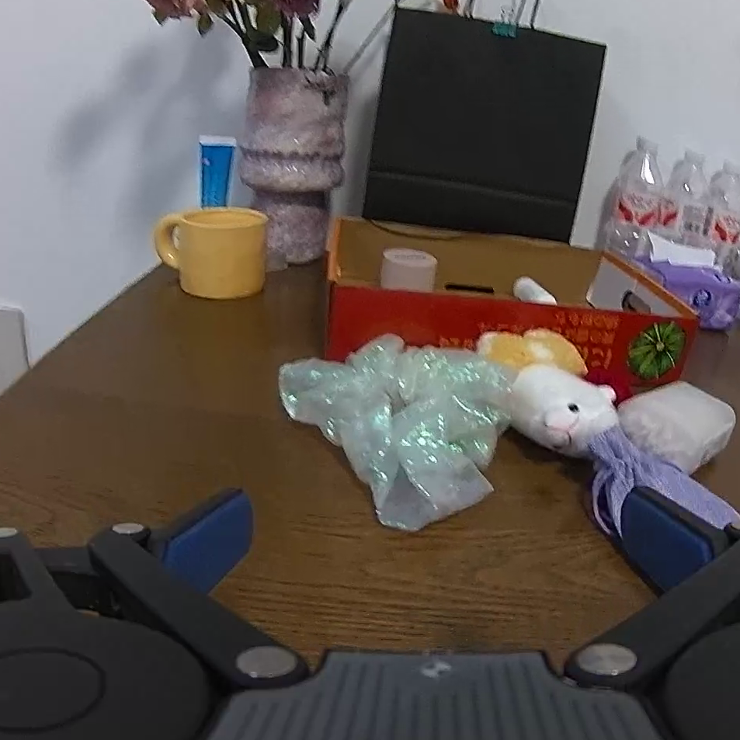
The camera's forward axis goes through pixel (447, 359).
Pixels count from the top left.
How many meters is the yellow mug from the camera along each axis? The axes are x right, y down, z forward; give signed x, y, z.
(-0.221, -0.103, 0.543)
